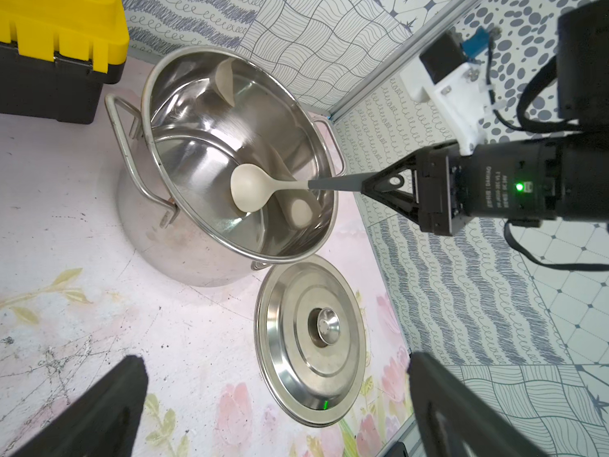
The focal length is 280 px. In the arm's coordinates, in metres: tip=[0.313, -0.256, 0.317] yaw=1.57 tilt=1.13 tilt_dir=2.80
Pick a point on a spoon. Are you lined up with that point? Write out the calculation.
Spoon: pixel (253, 186)
Spot straight below the gripper: (118, 387)
Offset right in the picture ≈ 0.127 m
Offset up in the picture ≈ 0.281 m
Picture right, in the arm's axes = (cos(yaw), sin(yaw)) = (cos(1.57), sin(1.57)) = (0.001, 1.000)
Picture up, in the arm's axes = (-sin(yaw), cos(yaw)) = (-1.000, 0.001)
Move = offset right × picture right + offset up × picture up = 0.127 × (0.001, 1.000) + 0.281 × (-1.000, 0.001) = (-0.281, 0.127) m
Target = tip + move = (0.313, -0.256) + (-0.281, 0.127) = (0.032, -0.129) m
Distance to move = √((-0.281)² + 0.127²) = 0.308 m
Lined up (within 0.02 m)? 0.308 ≥ 0.02, so no
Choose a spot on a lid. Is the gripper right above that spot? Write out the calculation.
Lid: pixel (310, 343)
Spot straight below the gripper: (118, 387)
Offset right in the picture ≈ 0.275 m
Offset up in the picture ≈ 0.062 m
Picture right, in the arm's axes = (cos(yaw), sin(yaw)) = (cos(1.57), sin(1.57)) = (0.001, 1.000)
Picture up, in the arm's axes = (-sin(yaw), cos(yaw)) = (-1.000, 0.001)
Move = offset right × picture right + offset up × picture up = 0.275 × (0.001, 1.000) + 0.062 × (-1.000, 0.001) = (-0.062, 0.275) m
Target = tip + move = (0.313, -0.256) + (-0.062, 0.275) = (0.251, 0.019) m
Distance to move = √((-0.062)² + 0.275²) = 0.282 m
Lined up (within 0.02 m)? 0.282 ≥ 0.02, so no
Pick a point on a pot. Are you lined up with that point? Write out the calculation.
Pot: pixel (217, 116)
Spot straight below the gripper: (118, 387)
Offset right in the picture ≈ 0.037 m
Offset up in the picture ≈ 0.356 m
Picture right, in the arm's axes = (cos(yaw), sin(yaw)) = (cos(1.57), sin(1.57)) = (0.001, 1.000)
Picture up, in the arm's axes = (-sin(yaw), cos(yaw)) = (-1.000, 0.001)
Move = offset right × picture right + offset up × picture up = 0.037 × (0.001, 1.000) + 0.356 × (-1.000, 0.001) = (-0.356, 0.037) m
Target = tip + move = (0.313, -0.256) + (-0.356, 0.037) = (-0.043, -0.219) m
Distance to move = √((-0.356)² + 0.037²) = 0.358 m
Lined up (within 0.02 m)? 0.358 ≥ 0.02, so no
